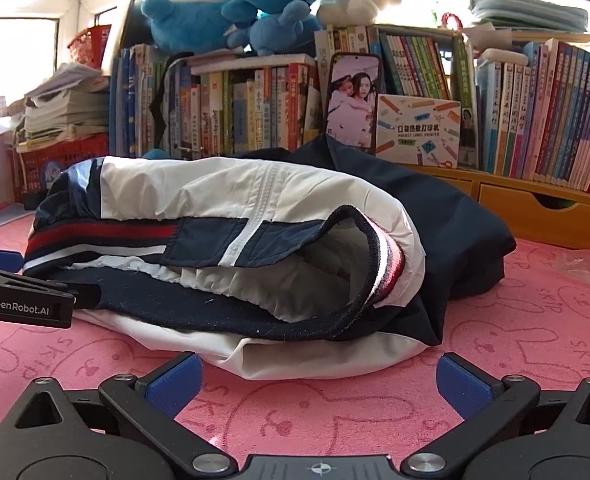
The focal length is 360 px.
Question: If I'm looking through this camera, how far away is the wooden drawer shelf located at [542, 210]?
A. 42.9 cm
B. 19.6 cm
Answer: A

Question: When you look at this picture and think about how far things are from the camera, which would you say is nearer, the surface at [52, 112] or the surface at [190, 451]?
A. the surface at [190, 451]
B. the surface at [52, 112]
Answer: A

Question: What is the distance between the camera and the surface at [203, 285]?
A. 26.4 cm
B. 15.9 cm
C. 9.5 cm
Answer: A

Question: Say the depth of the surface at [362, 195].
A. 16.6 cm
B. 26.1 cm
Answer: B

Question: Do you think the surface at [495, 353] or the surface at [243, 114] is closer to the camera?
A. the surface at [243, 114]
B. the surface at [495, 353]
Answer: B

